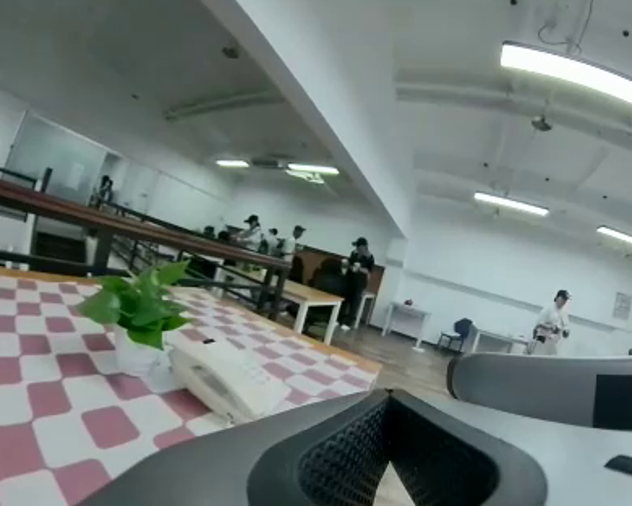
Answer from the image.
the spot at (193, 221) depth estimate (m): 6.73
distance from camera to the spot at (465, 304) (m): 4.12
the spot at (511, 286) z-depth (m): 3.72
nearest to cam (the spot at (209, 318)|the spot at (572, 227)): spot at (209, 318)
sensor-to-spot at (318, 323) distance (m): 3.09
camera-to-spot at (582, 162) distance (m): 2.00
